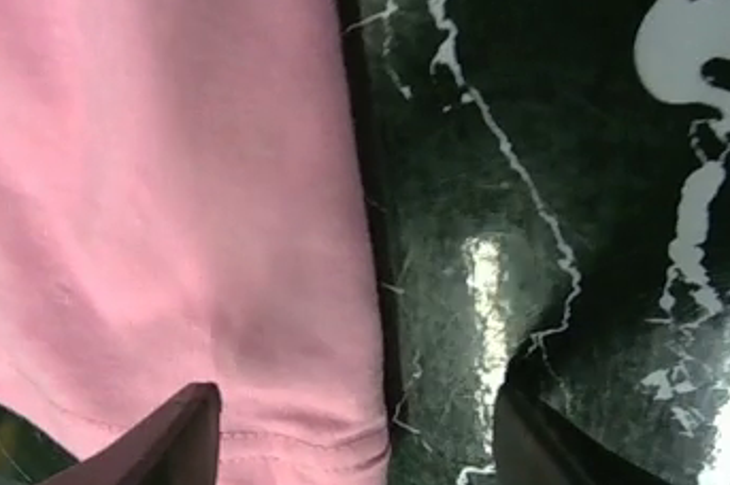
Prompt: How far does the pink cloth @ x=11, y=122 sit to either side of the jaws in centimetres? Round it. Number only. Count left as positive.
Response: 6

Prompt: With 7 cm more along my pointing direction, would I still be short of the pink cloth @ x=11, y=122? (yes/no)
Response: no

